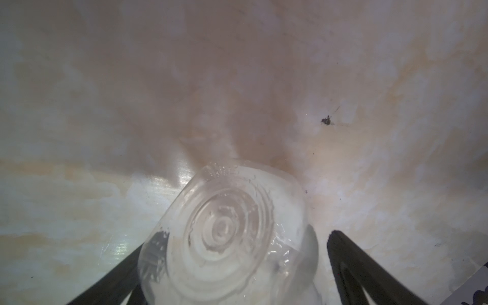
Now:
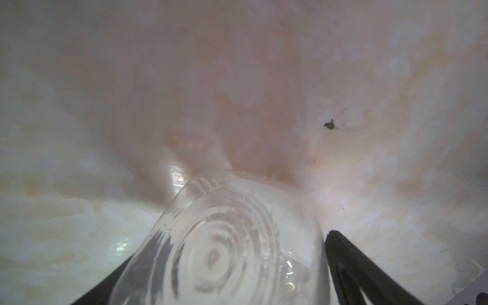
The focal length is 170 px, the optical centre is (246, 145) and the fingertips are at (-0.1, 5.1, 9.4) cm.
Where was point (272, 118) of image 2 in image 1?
[276, 114]
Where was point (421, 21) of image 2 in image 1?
[404, 31]
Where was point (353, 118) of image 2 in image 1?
[347, 115]
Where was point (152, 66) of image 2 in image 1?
[175, 68]
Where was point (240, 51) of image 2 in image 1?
[249, 56]
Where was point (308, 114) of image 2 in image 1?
[307, 111]
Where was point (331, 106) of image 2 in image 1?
[327, 104]
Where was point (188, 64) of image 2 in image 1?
[205, 66]
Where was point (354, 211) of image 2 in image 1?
[350, 202]
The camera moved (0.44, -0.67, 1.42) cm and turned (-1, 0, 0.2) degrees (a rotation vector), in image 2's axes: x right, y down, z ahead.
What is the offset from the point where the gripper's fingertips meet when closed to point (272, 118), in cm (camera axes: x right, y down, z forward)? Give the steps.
Same point in image 1: (276, 114)
Lens distortion: small
Corrected for the turn = (276, 114) rotated by (1, 0, -0.2) degrees = (276, 111)
Parallax in y = 111 - 118 = -7 px, too small to triangulate
Estimated depth ≈ 9.9 cm
Right of the camera = (x - centre x) * depth / focal length = (272 - 246) * 9.9 / 170 = 1.5 cm
Down from the camera = (y - centre y) * depth / focal length = (118 - 145) * 9.9 / 170 = -1.6 cm
Offset = (right, down, depth) - fingertips = (1.5, -1.6, 9.9) - (-0.1, 5.1, 9.4) = (1.6, -6.7, 0.5) cm
Would the fingertips close on that exact spot? no
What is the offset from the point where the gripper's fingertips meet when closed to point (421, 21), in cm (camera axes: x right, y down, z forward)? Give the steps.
Same point in image 1: (404, 31)
Lens distortion: small
Corrected for the turn = (404, 31) rotated by (1, 0, -0.2) degrees = (405, 26)
Parallax in x = 405 - 421 = -16 px
Pixels from centre = 405 - 246 = 159 px
Depth = (focal length * move right - pixels from centre * move ahead) / parallax = (170 * 0.44 - 159 * 1.42) / (-16) = (74.8 - 225.78) / (-16) = -150.98 / (-16) = 9.4 cm
Right of the camera ≈ 9.8 cm
Down from the camera ≈ -6.4 cm
Offset = (right, down, depth) - fingertips = (9.8, -6.4, 9.4) - (-0.1, 5.1, 9.4) = (9.9, -11.5, 0.0) cm
Would the fingertips close on that exact spot? no
